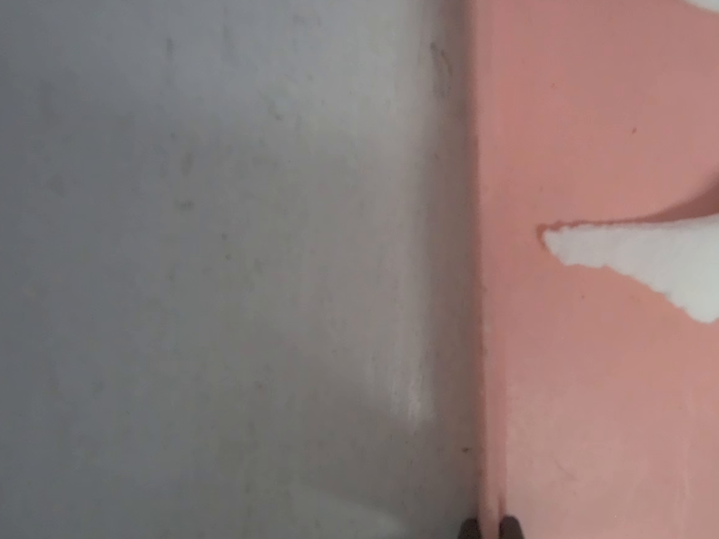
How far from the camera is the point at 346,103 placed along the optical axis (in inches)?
3.03

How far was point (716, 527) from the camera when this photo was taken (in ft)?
0.336

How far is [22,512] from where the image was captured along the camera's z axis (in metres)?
0.081

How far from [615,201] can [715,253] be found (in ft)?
0.102

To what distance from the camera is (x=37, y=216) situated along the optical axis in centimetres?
7.5

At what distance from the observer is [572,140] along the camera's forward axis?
3.16 inches

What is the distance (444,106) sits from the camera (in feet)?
0.255

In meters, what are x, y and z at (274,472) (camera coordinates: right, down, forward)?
(-0.016, 0.037, 0.086)

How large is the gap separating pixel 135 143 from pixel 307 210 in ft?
0.087

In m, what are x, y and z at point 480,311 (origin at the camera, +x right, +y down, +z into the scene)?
(0.026, 0.008, 0.083)

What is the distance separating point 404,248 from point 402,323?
1.4cm

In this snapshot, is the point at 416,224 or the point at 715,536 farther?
the point at 715,536

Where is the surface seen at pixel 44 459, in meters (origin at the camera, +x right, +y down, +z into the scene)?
(-0.049, 0.029, 0.080)

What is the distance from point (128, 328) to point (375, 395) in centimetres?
4.4

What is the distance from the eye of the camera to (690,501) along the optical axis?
9.9cm

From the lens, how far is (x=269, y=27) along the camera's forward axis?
7.4 cm

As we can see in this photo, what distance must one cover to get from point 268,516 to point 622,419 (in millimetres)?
84

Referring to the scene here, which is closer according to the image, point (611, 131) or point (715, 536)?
point (611, 131)

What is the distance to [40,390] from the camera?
78mm

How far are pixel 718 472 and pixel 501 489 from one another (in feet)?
0.242
